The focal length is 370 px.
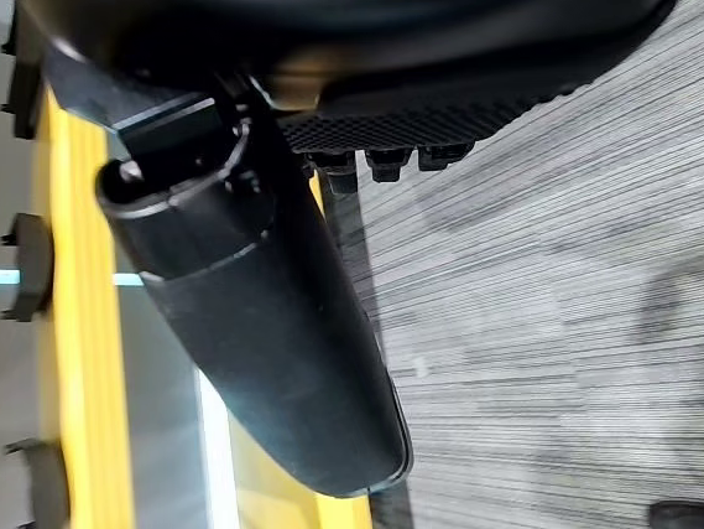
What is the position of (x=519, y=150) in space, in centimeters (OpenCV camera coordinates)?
(30.9, -21.1, 70.9)

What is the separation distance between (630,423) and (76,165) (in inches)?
34.84

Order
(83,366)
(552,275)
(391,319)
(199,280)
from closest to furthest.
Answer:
(199,280) < (83,366) < (552,275) < (391,319)

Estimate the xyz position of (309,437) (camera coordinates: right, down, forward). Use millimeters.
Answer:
(-11, 44, 92)

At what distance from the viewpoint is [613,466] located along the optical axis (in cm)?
56.2

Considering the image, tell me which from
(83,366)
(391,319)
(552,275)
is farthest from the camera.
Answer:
(391,319)

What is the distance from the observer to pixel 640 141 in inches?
22.76

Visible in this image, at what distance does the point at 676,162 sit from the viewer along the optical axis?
0.545 m

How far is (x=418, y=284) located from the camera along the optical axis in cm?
84.0

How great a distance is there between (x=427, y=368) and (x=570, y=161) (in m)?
0.479

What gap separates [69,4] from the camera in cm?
4.5

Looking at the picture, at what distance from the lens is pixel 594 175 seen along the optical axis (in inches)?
24.30

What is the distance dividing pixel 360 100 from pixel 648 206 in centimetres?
66.8

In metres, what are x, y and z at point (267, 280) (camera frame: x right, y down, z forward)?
(-0.015, 0.003, 0.064)

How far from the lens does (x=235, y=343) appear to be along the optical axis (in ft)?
0.232

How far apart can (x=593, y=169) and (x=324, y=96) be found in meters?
0.695

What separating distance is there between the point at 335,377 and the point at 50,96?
2.368ft

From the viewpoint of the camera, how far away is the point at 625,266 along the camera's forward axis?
576 mm

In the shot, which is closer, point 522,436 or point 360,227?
point 522,436

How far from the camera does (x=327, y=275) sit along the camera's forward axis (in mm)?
73

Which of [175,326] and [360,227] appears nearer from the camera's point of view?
[175,326]

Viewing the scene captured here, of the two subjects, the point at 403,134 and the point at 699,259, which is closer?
the point at 403,134

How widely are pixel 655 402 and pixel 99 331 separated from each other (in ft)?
2.587
